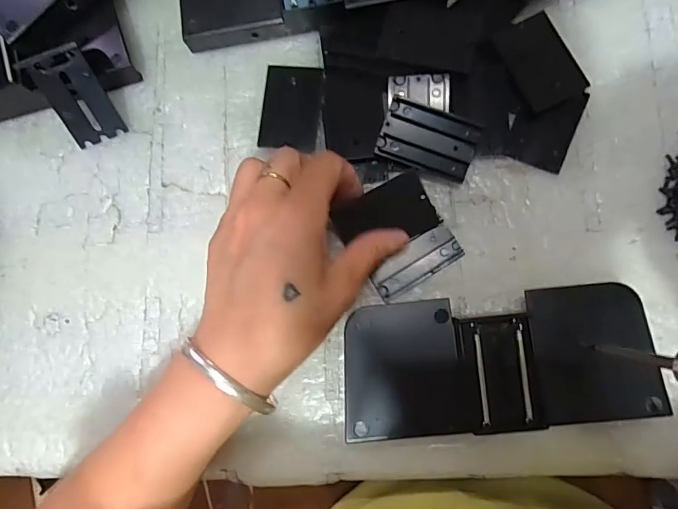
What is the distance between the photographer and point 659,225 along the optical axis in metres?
0.26

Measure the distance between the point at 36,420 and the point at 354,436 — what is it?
7.61 inches

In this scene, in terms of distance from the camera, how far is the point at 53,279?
289 millimetres

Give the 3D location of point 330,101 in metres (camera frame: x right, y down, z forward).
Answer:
(-0.005, -0.096, 0.285)

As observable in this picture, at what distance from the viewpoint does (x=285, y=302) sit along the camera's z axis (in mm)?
206

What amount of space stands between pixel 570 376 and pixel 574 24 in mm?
215

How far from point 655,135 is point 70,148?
36.7cm

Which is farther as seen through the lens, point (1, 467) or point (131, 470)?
point (1, 467)

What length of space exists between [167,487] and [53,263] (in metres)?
0.17

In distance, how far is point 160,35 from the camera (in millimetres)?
309

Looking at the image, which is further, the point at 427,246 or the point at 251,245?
the point at 427,246

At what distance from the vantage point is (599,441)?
25.3 cm

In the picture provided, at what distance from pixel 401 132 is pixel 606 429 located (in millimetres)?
202

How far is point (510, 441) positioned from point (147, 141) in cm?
28.7

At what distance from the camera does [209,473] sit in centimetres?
26.2

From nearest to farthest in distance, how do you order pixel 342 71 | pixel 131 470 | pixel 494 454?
pixel 131 470, pixel 494 454, pixel 342 71

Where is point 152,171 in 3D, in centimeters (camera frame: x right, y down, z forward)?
(-12.0, -5.3, 29.2)

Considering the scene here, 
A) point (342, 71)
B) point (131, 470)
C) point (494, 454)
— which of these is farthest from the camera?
point (342, 71)

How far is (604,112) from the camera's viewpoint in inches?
10.89

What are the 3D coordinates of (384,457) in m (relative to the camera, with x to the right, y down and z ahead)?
(0.026, 0.116, 0.260)

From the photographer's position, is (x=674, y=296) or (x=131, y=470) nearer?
(x=131, y=470)

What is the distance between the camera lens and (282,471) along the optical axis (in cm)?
26.5

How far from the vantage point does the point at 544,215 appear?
272mm
